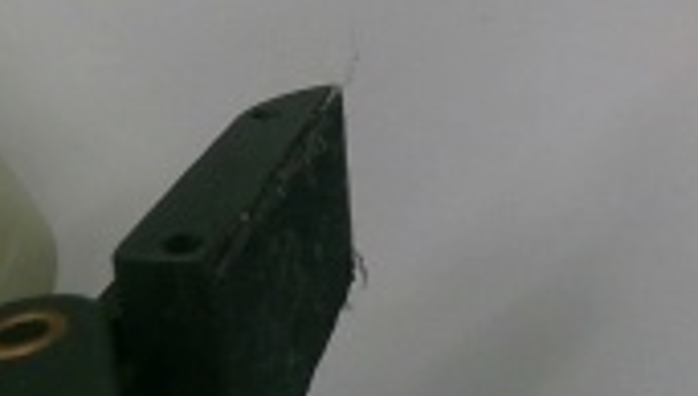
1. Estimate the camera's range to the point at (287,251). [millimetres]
The camera is 85 millimetres from the point at (287,251).
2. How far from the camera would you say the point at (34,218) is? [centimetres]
Roughly 16.6 centimetres.
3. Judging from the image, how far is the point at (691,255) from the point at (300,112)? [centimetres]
My estimate is 9.0 centimetres.
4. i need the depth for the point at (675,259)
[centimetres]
15.3 centimetres.
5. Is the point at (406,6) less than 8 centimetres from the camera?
no
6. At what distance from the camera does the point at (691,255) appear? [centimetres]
It's about 15.3 centimetres away.
